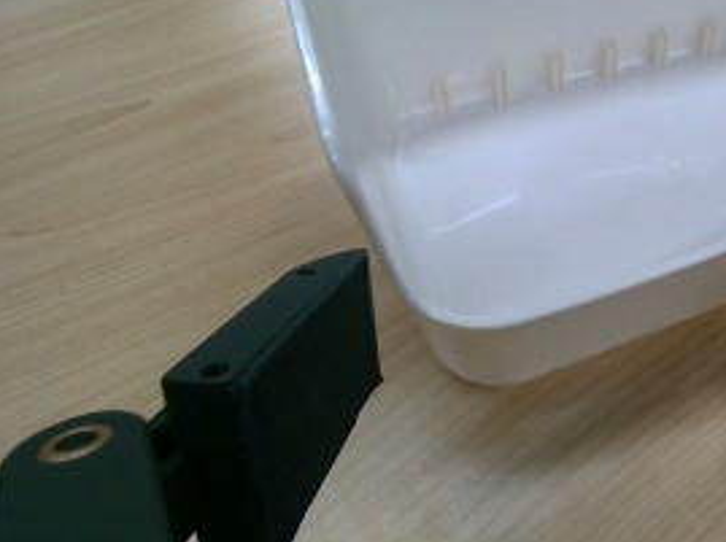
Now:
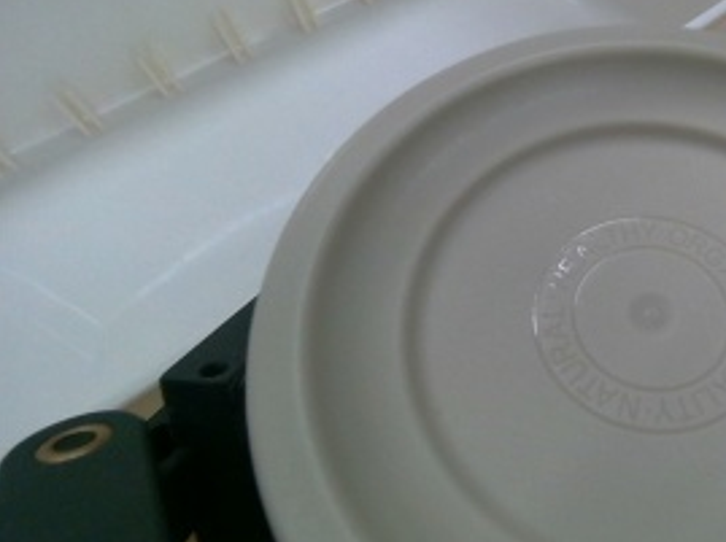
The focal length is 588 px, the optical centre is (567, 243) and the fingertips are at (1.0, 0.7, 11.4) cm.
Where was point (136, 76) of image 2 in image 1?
[541, 72]
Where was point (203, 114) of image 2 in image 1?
[576, 109]
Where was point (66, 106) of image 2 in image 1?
[495, 81]
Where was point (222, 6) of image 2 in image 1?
[613, 36]
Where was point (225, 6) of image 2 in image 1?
[615, 37]
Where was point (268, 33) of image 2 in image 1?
[633, 62]
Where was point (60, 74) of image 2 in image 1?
[501, 59]
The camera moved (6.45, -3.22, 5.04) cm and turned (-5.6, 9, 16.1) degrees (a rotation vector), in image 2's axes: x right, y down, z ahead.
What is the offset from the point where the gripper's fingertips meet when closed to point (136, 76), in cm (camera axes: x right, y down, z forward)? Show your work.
In image 1: (541, 72)
Lens distortion: small
Corrected for the turn = (541, 72) rotated by (5.6, -9, -16.1) degrees = (388, 31)
Shift in x = 388 - 136 = 252 px
Pixels from centre = 388 - 567 = -179 px
Depth = (focal length × move right - pixels from centre × move ahead) / shift = (588 × 6.45 - (-179) × 5.04) / 252 = (3792.6 - (-902.16)) / 252 = 4694.76 / 252 = 18.6 cm
Right of the camera ≈ -13.8 cm
Down from the camera ≈ -5.3 cm
Offset = (right, down, depth) - fingertips = (-13.8, -5.3, 18.6) - (1.0, 0.7, 11.4) = (-14.8, -6.0, 7.2) cm
Between the fingers? no
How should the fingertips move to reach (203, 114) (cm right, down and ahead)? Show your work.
In image 1: (576, 109)
Lens distortion: small
Corrected for the turn = (576, 109) rotated by (5.6, -9, -16.1) degrees = (436, 61)
Shift in x = 436 - 203 = 233 px
Pixels from centre = 436 - 567 = -131 px
Depth = (focal length × move right - pixels from centre × move ahead) / shift = (588 × 6.45 - (-131) × 5.04) / 233 = (3792.6 - (-660.24)) / 233 = 4452.84 / 233 = 19.1 cm
Right of the camera = (x - centre x) × depth / focal length = (203 - 567) × 19.1 / 588 = -11.8 cm
Down from the camera = (y - centre y) × depth / focal length = (114 - 243) × 19.1 / 588 = -4.2 cm
Offset = (right, down, depth) - fingertips = (-11.8, -4.2, 19.1) - (1.0, 0.7, 11.4) = (-12.8, -4.9, 7.7) cm
Between the fingers? no
